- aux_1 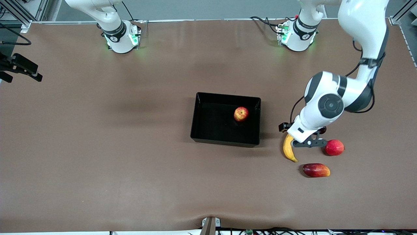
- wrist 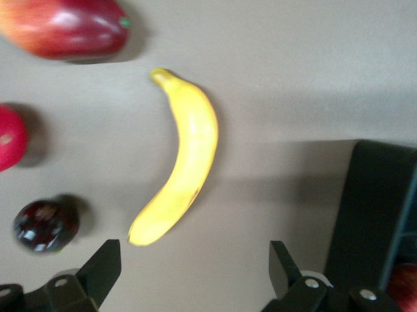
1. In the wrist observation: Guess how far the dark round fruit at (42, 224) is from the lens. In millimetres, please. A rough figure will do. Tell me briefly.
258 millimetres or so.
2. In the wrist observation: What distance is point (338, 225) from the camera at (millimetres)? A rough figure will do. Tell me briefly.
274 millimetres or so.
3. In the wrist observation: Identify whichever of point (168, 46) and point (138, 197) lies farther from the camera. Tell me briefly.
I think point (138, 197).
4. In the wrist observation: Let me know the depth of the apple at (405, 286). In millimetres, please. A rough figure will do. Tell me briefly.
That's 247 millimetres.
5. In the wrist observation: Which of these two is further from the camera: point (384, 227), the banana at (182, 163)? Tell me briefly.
The banana at (182, 163).
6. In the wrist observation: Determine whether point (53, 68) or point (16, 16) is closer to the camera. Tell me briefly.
The nearer one is point (16, 16).
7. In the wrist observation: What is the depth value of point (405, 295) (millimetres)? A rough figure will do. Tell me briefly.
Point (405, 295) sits about 242 millimetres away.
